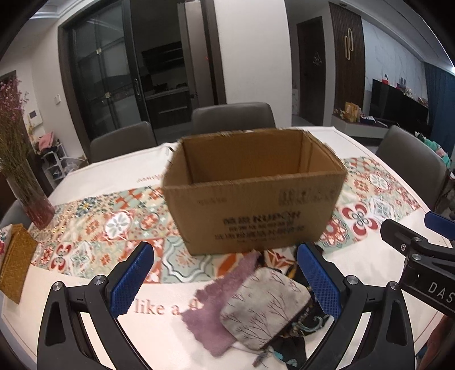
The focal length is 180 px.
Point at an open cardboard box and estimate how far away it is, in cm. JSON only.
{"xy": [256, 199], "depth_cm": 19.9}
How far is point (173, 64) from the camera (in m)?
2.67
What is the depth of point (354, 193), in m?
0.35
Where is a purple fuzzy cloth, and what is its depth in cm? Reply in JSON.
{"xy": [216, 310], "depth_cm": 20.1}
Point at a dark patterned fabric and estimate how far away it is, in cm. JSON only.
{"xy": [301, 327], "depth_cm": 14.0}
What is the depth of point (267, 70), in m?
1.16
